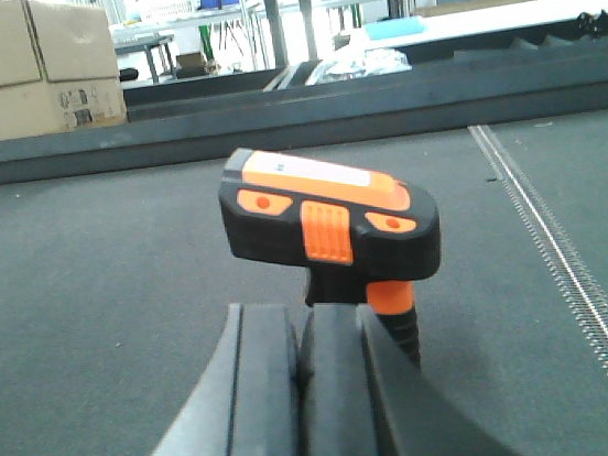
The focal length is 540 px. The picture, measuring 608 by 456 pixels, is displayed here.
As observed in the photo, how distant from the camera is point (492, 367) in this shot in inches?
14.63

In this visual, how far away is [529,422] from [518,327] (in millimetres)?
89

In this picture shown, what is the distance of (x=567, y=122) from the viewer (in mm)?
762

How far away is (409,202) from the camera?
25.5 centimetres

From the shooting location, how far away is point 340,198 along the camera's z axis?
25.0 cm

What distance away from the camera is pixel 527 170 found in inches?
25.37

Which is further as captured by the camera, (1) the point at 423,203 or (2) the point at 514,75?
(2) the point at 514,75

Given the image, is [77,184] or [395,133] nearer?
[395,133]

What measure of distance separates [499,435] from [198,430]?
28.7 centimetres

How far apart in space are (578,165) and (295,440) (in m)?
0.65

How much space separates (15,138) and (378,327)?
1.00 meters

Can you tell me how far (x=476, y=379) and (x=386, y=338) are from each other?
0.942ft

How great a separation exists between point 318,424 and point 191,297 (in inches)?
17.31

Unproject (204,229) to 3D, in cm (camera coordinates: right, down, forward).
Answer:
(-11.9, 0.2, 64.4)

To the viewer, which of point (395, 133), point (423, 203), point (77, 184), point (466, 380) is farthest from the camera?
point (77, 184)

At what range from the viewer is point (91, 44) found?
104.9cm

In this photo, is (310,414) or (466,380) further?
(466,380)

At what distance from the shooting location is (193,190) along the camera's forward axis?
0.77 metres

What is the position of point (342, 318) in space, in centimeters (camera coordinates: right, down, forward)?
(0.8, 1.9, 11.2)

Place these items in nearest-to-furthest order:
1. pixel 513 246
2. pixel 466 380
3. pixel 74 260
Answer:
pixel 466 380 → pixel 513 246 → pixel 74 260

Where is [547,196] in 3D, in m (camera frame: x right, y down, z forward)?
(0.257, -0.033, 0.578)

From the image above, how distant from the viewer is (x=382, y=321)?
0.29 metres

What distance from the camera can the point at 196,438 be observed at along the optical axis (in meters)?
0.08
